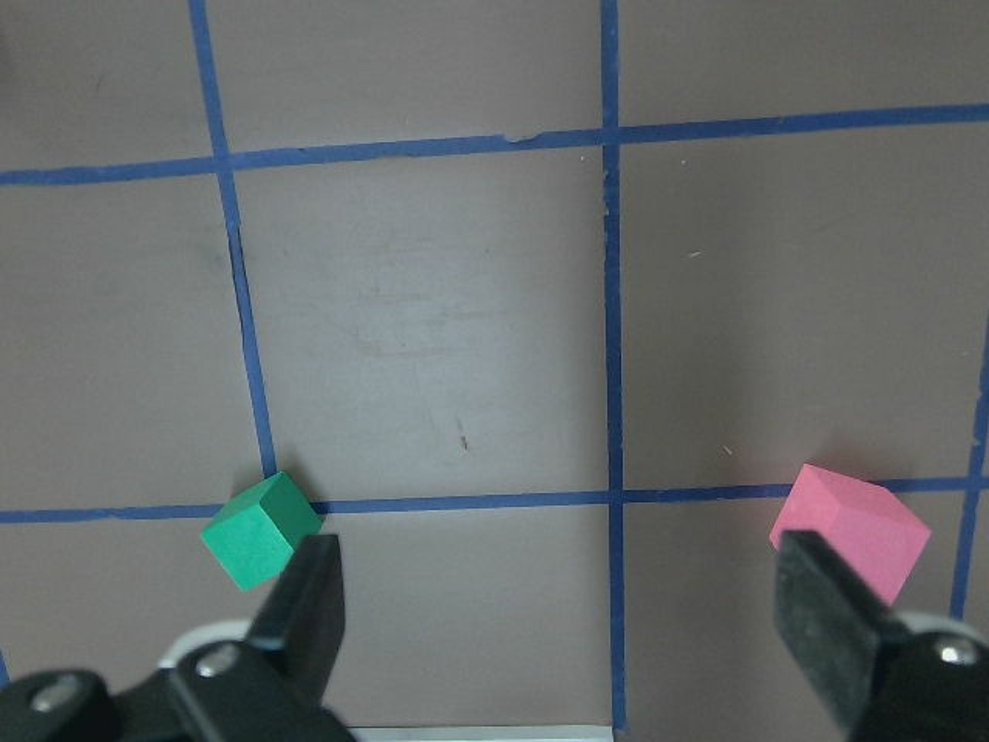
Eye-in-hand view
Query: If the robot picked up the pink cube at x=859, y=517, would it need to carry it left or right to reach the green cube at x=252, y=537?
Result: left
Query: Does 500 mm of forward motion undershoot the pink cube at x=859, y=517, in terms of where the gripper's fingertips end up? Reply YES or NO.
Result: NO
